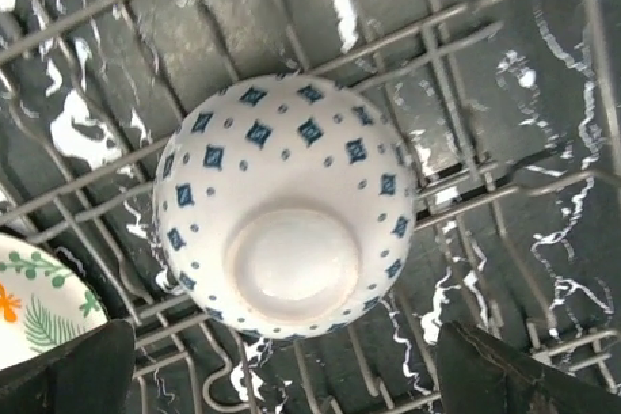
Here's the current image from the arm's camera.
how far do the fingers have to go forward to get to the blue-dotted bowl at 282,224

1.9 inches

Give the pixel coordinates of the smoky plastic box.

The camera can't see the smoky plastic box from here.

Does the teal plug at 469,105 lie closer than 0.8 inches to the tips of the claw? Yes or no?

No teal plug in view, so I can't say.

